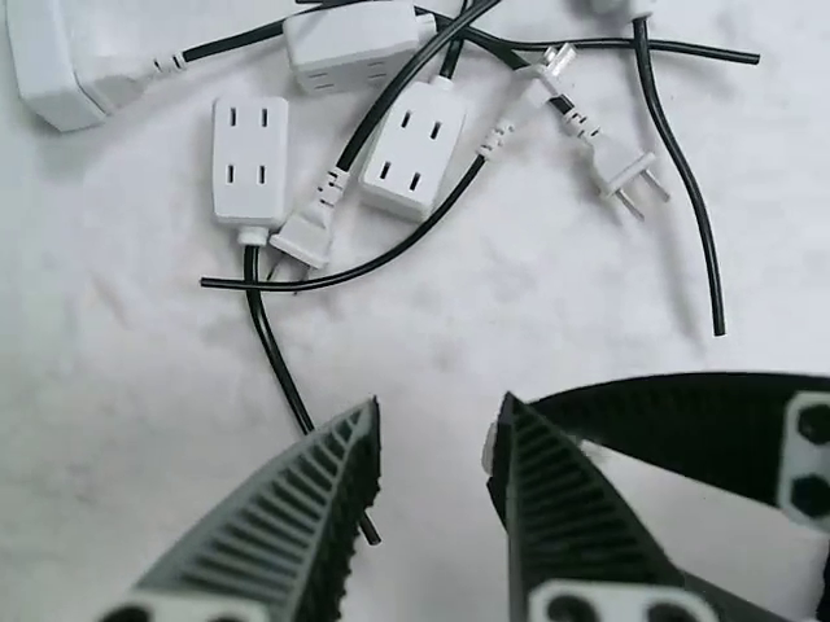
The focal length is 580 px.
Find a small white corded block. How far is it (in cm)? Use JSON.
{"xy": [353, 46], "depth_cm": 21.6}
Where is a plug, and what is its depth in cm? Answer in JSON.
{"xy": [416, 141], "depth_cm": 22.2}
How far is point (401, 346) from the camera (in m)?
0.239
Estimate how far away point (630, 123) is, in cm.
24.2
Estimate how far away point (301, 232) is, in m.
0.228
